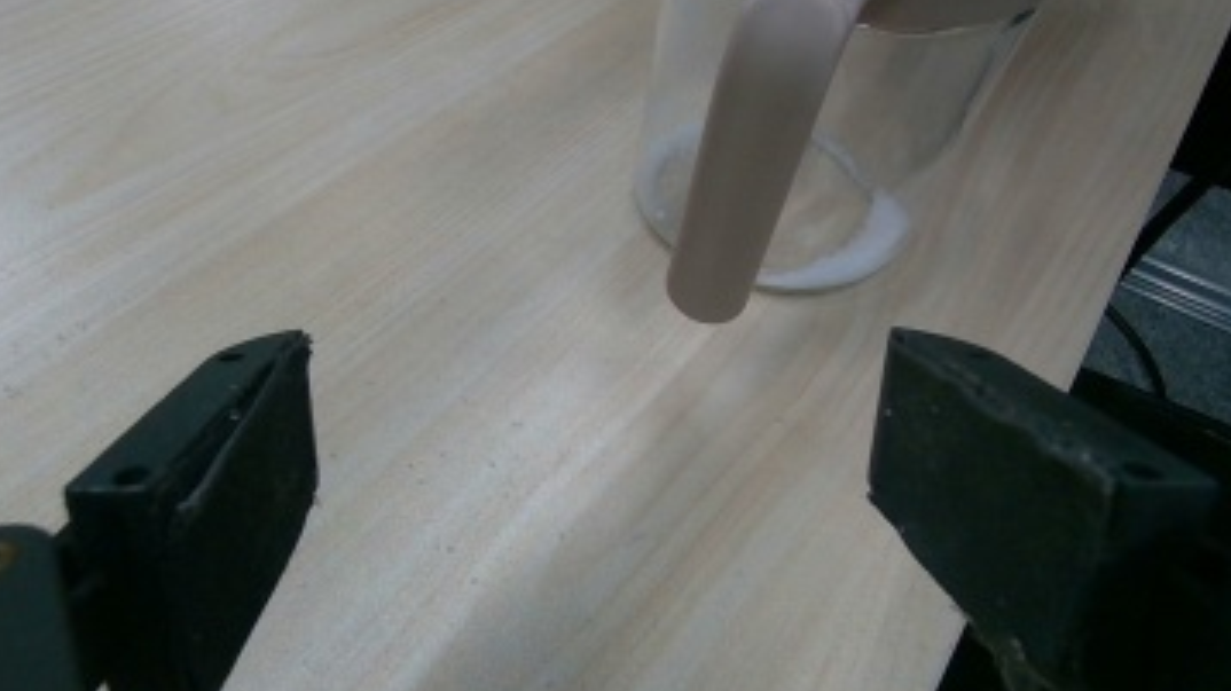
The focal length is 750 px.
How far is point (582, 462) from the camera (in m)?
0.165
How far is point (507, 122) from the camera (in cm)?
24.2
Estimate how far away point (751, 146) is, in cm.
13.0
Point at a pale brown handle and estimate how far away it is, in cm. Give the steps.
Position in the image: (796, 22)
Edge pixels: (706, 128), (799, 164)
Span in pixels = √((799 − 706)² + (164 − 128)²) = 100 px
Actual span ≈ 1.7 cm
Distance = focal length × actual span ÷ span in pixels = 750 × 1.7 ÷ 100 = 12.8 cm
